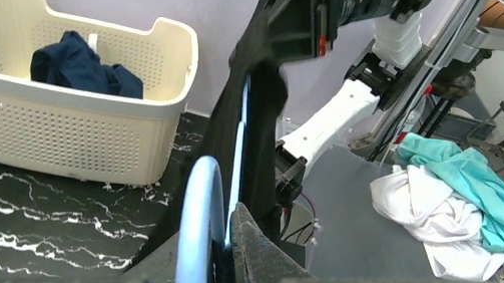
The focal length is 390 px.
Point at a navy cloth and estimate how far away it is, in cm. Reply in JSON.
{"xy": [65, 64], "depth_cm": 59.7}
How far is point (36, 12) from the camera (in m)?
0.717
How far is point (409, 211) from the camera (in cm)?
75.7
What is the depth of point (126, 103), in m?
0.537
